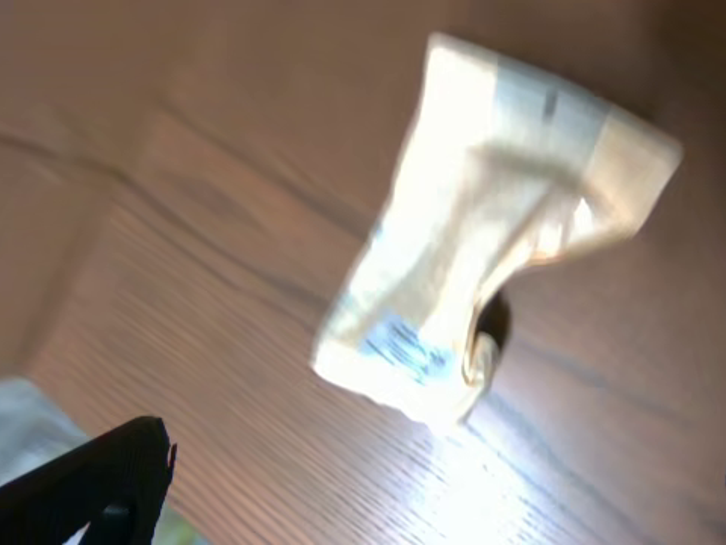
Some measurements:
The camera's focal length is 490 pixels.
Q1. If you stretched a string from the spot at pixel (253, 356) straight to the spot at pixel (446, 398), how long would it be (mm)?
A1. 163 millimetres

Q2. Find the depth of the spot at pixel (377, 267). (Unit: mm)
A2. 337 millimetres

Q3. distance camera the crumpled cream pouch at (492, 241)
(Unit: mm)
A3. 272 millimetres

